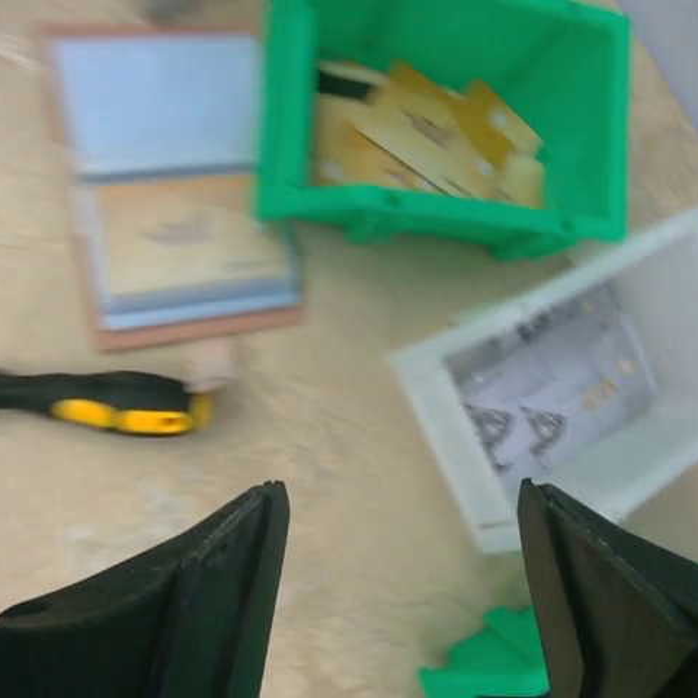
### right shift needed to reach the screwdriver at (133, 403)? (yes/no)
no

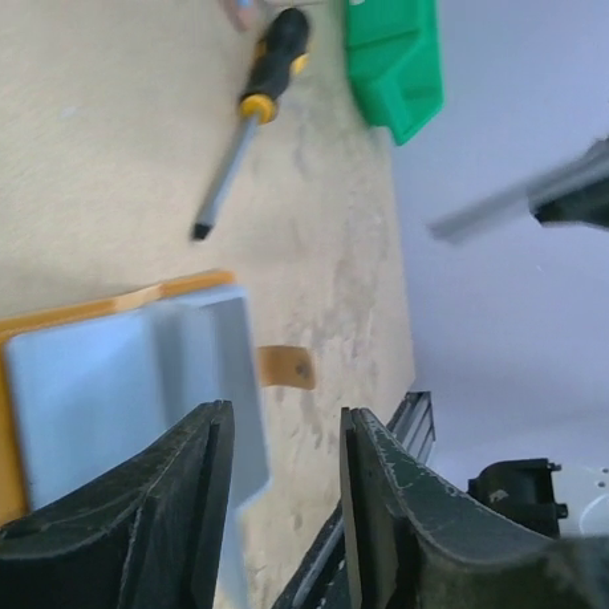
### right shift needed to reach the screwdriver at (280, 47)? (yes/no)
no

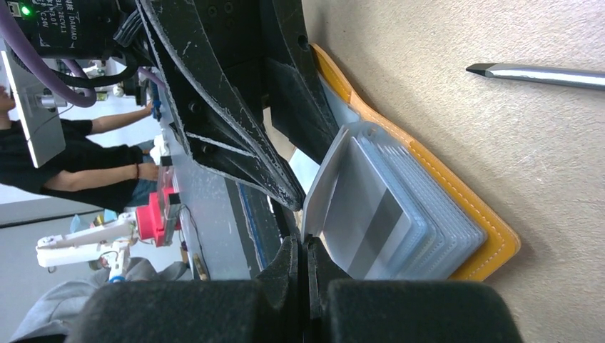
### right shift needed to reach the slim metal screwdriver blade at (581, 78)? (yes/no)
yes

